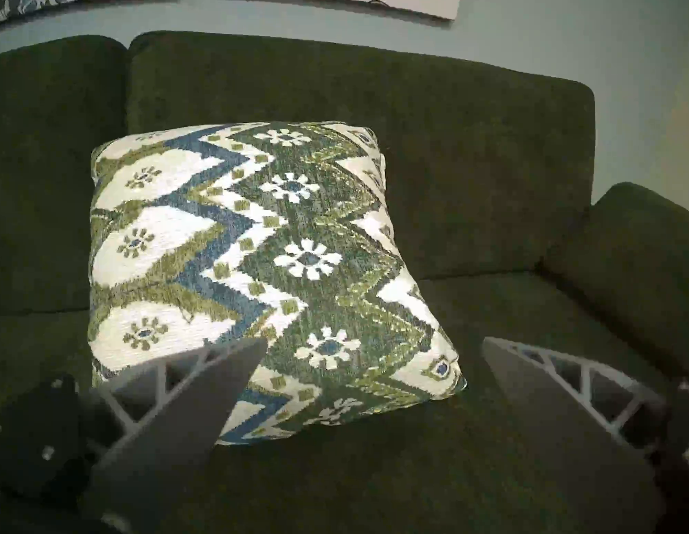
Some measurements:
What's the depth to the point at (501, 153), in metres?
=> ~0.618 metres
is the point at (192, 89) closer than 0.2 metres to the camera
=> No
